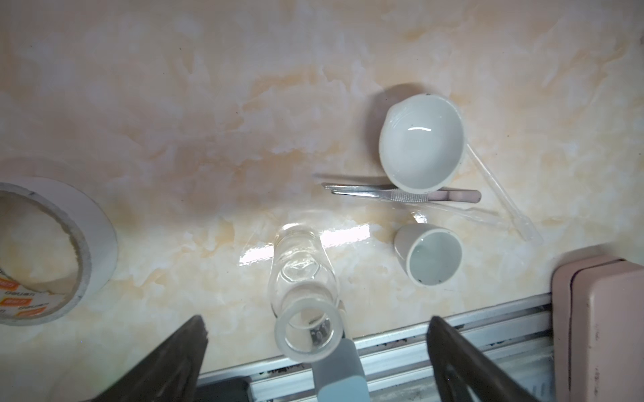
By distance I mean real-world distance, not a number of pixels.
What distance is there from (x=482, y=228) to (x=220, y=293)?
237 mm

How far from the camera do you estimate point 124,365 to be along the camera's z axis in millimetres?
188

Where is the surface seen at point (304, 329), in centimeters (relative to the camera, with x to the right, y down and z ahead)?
(-0.5, 6.5, 12.0)

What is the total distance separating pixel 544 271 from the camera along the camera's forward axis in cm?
22.2

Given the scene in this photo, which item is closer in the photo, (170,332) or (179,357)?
(179,357)

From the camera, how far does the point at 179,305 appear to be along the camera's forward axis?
0.603 feet

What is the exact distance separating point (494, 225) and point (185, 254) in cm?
26.8

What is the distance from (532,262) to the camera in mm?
218

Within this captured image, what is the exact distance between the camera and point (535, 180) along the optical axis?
20.2 centimetres

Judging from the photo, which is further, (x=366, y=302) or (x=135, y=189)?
(x=366, y=302)

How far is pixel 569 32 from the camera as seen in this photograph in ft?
0.590

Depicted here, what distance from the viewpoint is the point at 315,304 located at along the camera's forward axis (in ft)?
0.364

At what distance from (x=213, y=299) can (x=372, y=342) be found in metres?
0.150

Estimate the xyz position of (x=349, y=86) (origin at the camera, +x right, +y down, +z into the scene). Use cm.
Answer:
(2.6, -7.9, 16.7)

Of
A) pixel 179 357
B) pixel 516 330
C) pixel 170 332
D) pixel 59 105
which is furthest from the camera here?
pixel 516 330

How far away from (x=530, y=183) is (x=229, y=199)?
10.28 inches

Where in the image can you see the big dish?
[421,149]

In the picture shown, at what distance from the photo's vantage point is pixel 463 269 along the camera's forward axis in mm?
211
